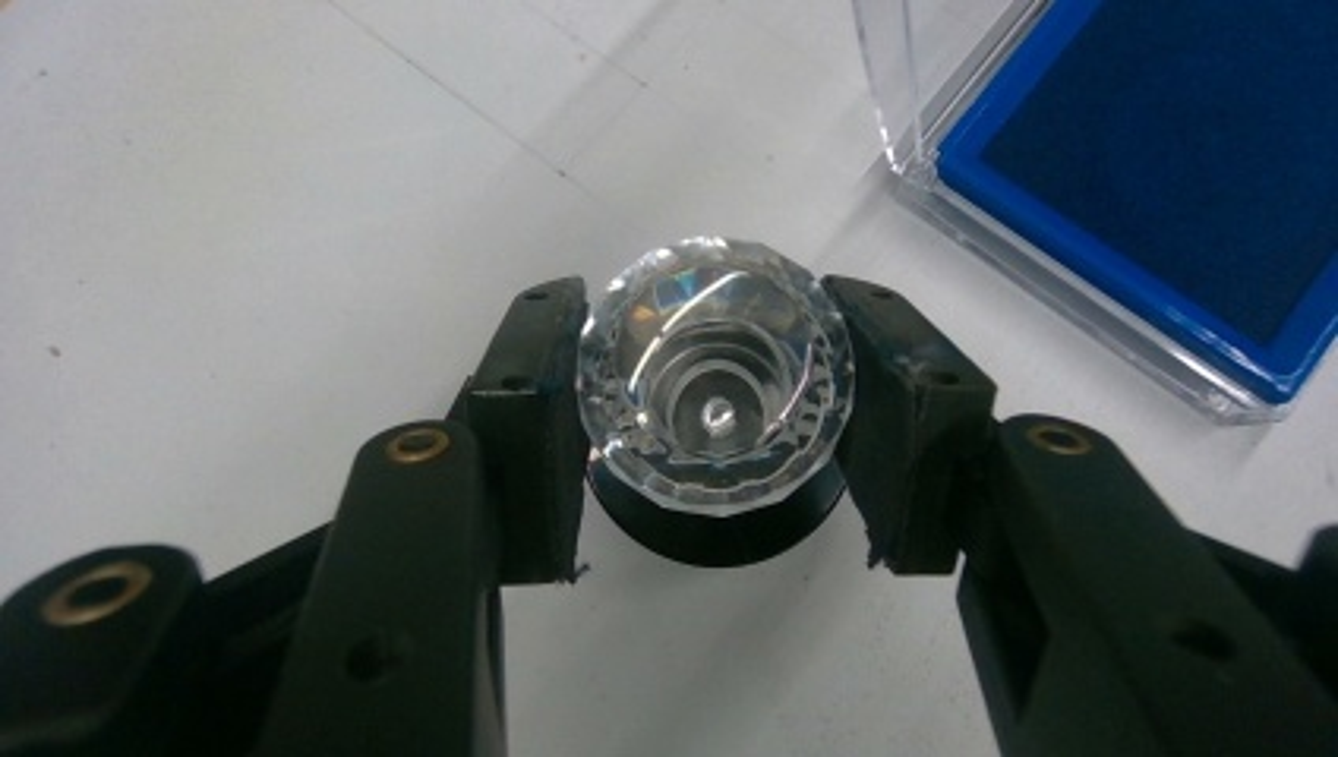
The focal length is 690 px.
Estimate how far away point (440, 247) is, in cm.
16.3
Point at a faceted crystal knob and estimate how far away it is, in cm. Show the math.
Pixel: (717, 367)
Edge pixels: (579, 357), (850, 396)
Size in pixels = √((850 - 579)² + (396 - 357)²) = 274 px
Actual size ≈ 3.7 cm
Depth = focal length × actual size / size in pixels = 690 × 3.7 / 274 = 9.3 cm
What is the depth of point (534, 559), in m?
0.086
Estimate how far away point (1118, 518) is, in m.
0.065
